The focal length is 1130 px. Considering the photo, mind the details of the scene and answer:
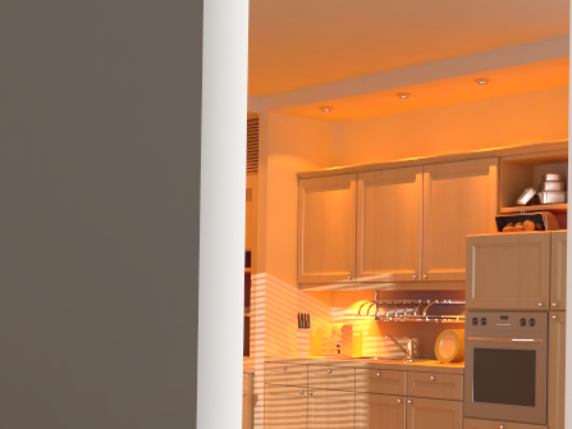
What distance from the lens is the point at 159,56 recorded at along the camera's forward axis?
220 cm

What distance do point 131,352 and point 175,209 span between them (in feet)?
1.00

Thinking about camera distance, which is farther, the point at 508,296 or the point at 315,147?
the point at 315,147

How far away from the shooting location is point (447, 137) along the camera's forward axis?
7.29m

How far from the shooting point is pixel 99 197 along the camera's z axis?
234cm

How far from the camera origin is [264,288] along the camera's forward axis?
7685 millimetres

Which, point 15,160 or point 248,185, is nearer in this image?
point 15,160

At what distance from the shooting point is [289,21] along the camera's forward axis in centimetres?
577

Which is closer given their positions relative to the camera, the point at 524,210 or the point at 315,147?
the point at 524,210

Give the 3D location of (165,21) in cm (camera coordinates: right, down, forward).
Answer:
(-22, -36, 219)

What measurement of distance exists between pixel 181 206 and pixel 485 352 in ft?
14.0

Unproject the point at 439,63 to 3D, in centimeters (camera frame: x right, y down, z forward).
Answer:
(88, -87, 655)

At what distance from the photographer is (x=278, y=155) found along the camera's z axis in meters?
7.81

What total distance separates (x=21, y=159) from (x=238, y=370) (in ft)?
2.70

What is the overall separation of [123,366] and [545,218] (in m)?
4.25

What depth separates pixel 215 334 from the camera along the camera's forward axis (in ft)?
6.79

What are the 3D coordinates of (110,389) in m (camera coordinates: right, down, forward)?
(-0.34, 0.35, 2.27)

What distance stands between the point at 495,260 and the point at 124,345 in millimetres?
4151

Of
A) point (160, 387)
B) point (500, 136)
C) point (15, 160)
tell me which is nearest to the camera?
point (160, 387)

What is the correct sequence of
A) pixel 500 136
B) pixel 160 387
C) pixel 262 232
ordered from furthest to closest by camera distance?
pixel 262 232 > pixel 500 136 > pixel 160 387

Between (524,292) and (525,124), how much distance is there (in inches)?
50.4

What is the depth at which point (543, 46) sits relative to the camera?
235 inches

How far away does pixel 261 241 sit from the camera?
25.4ft
